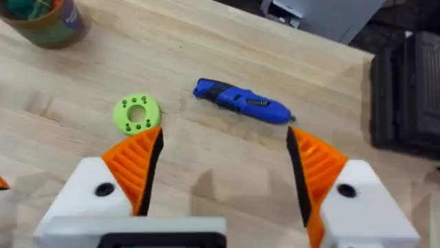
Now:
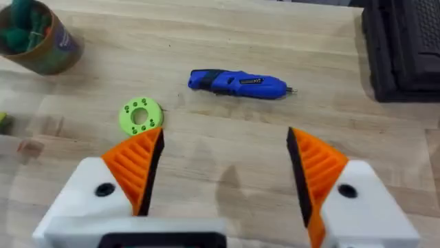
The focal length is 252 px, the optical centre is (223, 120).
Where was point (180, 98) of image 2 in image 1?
[181, 104]
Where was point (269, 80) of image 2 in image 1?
[275, 105]
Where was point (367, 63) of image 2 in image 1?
[368, 108]
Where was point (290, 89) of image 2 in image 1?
[293, 118]
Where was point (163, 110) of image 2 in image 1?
[162, 112]
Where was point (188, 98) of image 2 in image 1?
[189, 105]
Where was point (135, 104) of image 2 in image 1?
[134, 100]
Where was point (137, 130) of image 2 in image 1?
[131, 128]
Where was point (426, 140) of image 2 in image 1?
[411, 192]
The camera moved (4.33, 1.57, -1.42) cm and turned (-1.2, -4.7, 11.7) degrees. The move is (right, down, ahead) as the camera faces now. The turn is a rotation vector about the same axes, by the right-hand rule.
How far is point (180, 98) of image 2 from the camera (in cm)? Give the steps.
Same point in image 1: (181, 104)
Lens distortion: small
Without the rotation = (181, 104) rotated by (1.2, 4.7, -11.7) degrees = (199, 106)
Shift in x = 199 − 180 = 19 px
Pixels from centre = 199 − 223 = -24 px
Depth = (focal length × move right − pixels from centre × move ahead) / shift = (252 × 4.33 − (-24) × (-1.42)) / 19 = (1091.16 − 34.08) / 19 = 1057.08 / 19 = 55.6 cm
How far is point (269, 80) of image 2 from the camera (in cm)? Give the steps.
Same point in image 1: (275, 105)
Lens distortion: small
Without the rotation = (275, 105) rotated by (1.2, 4.7, -11.7) degrees = (292, 87)
Shift in x = 292 − 269 = 23 px
Pixels from centre = 292 − 223 = 69 px
Depth = (focal length × move right − pixels from centre × move ahead) / shift = (252 × 4.33 − 69 × (-1.42)) / 23 = (1091.16 − (-97.98)) / 23 = 1189.14 / 23 = 51.7 cm
